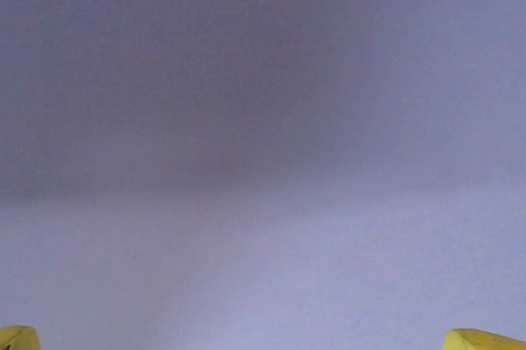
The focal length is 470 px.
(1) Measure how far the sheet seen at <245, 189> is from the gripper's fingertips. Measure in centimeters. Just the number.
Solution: 4.2
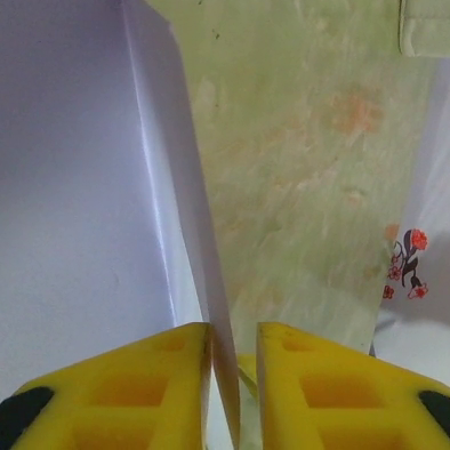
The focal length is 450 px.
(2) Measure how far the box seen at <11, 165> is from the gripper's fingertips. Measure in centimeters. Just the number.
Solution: 6.9
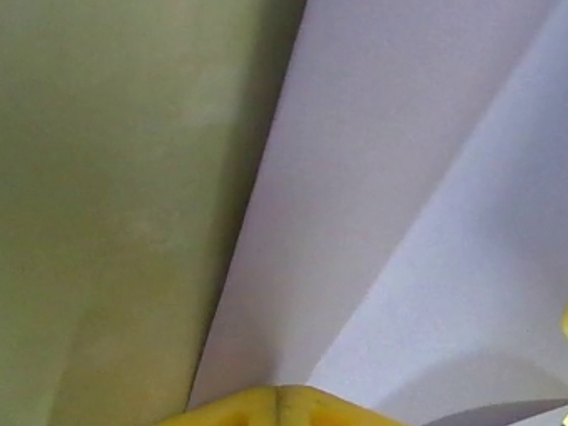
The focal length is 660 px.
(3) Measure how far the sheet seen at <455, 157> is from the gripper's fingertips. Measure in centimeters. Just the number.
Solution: 4.6
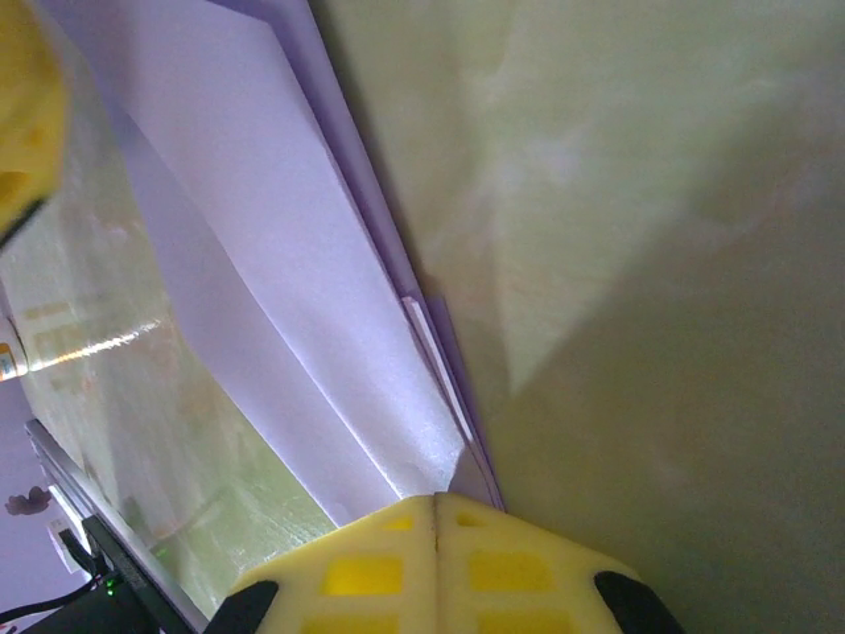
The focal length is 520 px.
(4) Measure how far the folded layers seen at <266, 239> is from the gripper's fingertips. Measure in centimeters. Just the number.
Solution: 6.5
